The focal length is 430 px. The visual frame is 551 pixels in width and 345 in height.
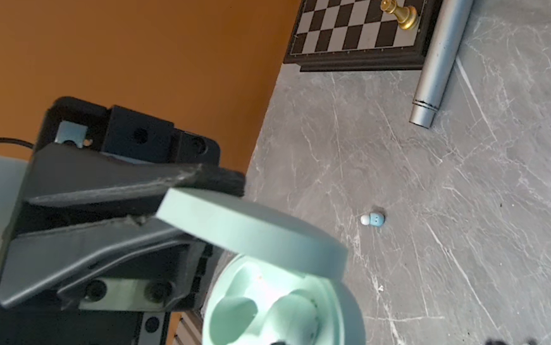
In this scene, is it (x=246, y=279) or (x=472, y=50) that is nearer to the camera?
(x=246, y=279)

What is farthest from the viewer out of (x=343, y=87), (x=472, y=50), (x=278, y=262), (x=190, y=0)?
(x=190, y=0)

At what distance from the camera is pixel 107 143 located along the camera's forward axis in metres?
0.203

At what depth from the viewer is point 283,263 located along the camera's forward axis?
103 millimetres

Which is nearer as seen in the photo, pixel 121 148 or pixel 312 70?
pixel 121 148

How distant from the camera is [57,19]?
713mm

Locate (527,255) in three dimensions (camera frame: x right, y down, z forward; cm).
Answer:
(22.2, 7.1, 34.7)

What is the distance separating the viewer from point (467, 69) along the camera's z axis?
442mm

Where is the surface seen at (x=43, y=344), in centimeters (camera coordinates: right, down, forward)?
(-7.3, 5.2, 17.5)

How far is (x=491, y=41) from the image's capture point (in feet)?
1.375

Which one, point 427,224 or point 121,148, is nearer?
point 121,148

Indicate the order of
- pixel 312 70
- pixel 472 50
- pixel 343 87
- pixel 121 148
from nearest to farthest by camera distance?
pixel 121 148 < pixel 472 50 < pixel 343 87 < pixel 312 70

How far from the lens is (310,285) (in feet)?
0.415

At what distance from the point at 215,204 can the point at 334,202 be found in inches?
19.38

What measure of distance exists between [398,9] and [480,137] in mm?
170

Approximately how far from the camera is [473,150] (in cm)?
41.5

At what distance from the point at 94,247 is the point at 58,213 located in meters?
0.040

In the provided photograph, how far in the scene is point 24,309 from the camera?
0.552 feet

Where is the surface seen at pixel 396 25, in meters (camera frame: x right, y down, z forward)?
(0.150, -0.172, 0.502)

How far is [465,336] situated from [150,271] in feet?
1.061

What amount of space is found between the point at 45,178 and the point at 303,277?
98 millimetres

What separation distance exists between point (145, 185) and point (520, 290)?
0.338 metres

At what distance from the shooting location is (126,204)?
0.159 meters
